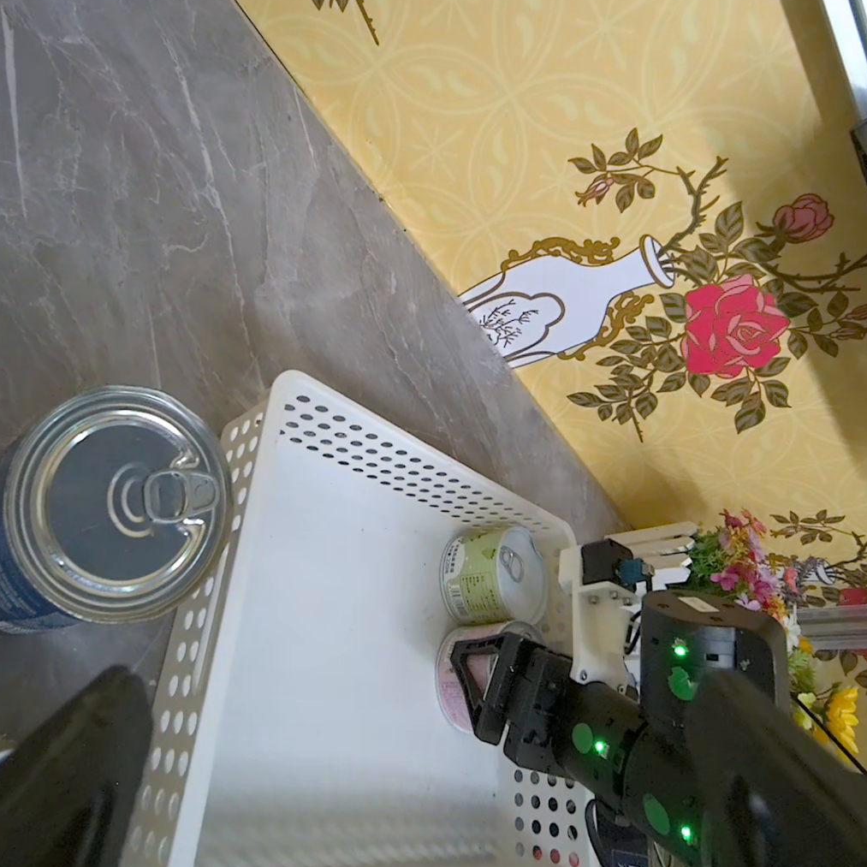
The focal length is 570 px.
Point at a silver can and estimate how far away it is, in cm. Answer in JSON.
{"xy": [83, 528], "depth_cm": 21.0}
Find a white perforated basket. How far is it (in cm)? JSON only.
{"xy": [317, 788], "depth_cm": 36.0}
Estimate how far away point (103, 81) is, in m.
0.395
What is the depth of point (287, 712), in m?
0.360
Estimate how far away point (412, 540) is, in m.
0.486
